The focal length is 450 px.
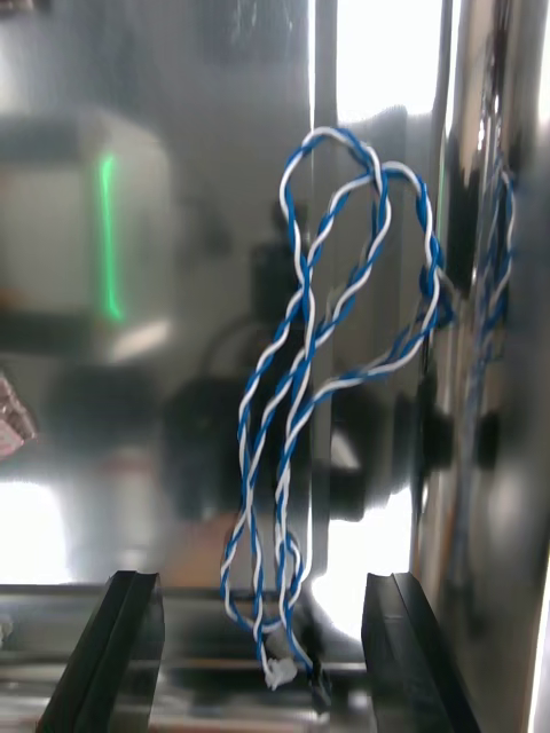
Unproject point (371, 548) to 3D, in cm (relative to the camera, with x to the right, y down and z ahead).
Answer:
(3.0, 5.1, 12.6)

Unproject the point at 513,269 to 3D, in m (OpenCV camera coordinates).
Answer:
(0.053, -0.020, 0.095)

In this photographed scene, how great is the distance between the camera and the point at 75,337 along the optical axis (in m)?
0.118

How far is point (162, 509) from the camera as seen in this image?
127mm

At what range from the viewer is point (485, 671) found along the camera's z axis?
0.108m

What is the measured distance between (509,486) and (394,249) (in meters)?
0.060

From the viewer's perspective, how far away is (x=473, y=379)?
4.20 inches

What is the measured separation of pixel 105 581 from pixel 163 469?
1.64 inches

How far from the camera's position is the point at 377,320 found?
0.367ft

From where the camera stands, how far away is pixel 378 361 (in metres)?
0.114

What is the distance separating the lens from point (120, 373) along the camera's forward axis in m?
0.119

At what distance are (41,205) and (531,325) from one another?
11.5 cm

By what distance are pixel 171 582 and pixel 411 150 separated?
0.433 ft

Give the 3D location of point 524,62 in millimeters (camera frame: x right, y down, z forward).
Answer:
(52, -61, 89)

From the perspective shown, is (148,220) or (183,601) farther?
(183,601)

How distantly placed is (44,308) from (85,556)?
0.072 metres

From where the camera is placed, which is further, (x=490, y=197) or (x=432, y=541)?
(x=432, y=541)

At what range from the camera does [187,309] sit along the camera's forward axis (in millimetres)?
114

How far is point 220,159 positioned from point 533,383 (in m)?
0.084

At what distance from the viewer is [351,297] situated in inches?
4.38

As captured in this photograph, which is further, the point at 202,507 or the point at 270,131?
the point at 202,507
